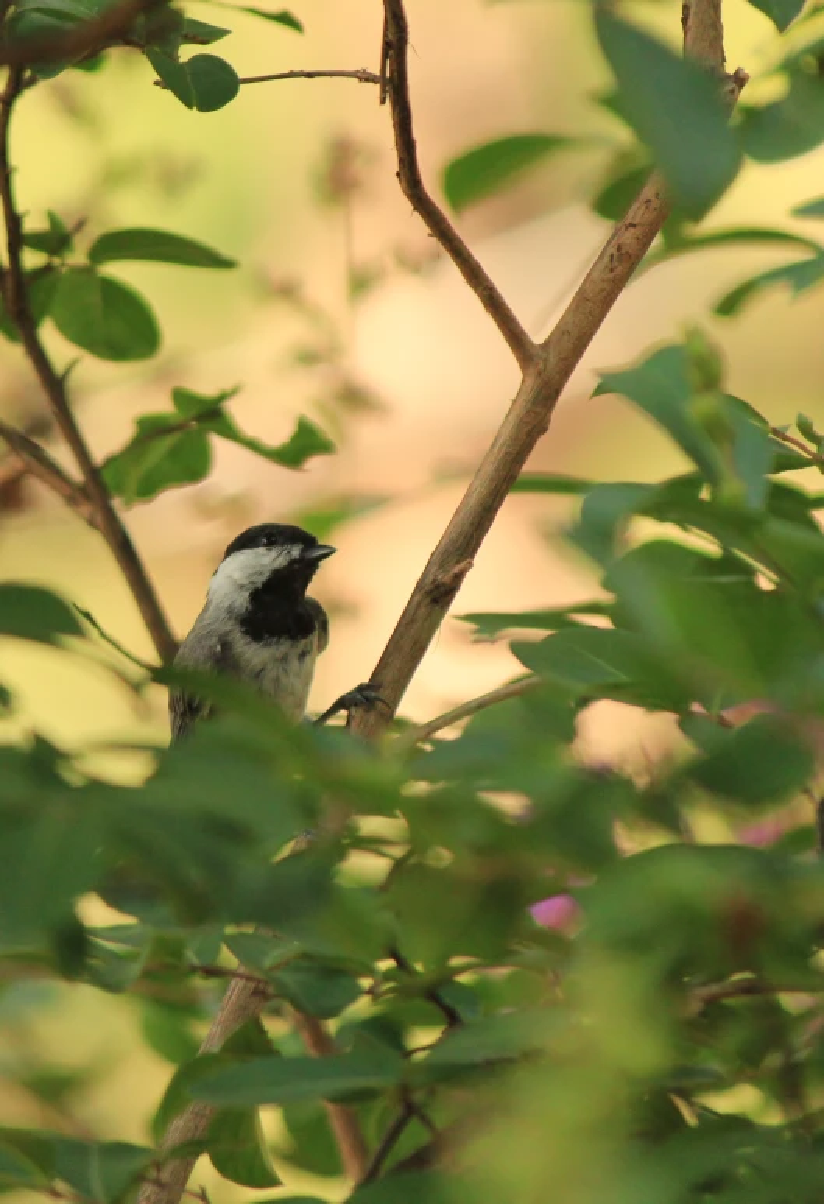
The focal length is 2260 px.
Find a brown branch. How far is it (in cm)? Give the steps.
Position in the image: (302, 75)
Edge pixels: (154, 83), (379, 75)
Apparent span = √((379 − 154)² + (83 − 75)²) = 225 px
Physical span ≈ 6.9 cm
Depth = focal length × physical span ÷ apparent span = 2260 × 6.9 ÷ 225 = 69.3 cm
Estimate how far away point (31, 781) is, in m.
0.483
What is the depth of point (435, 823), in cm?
48.8
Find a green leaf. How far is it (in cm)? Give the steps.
Position in the image: (296, 1080)
Edge pixels: (192, 1089), (402, 1070)
Apparent span = √((402 − 192)² + (1089 − 1070)²) = 211 px
Physical span ≈ 4.8 cm
Depth = focal length × physical span ÷ apparent span = 2260 × 4.8 ÷ 211 = 51.4 cm
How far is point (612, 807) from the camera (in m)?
0.491
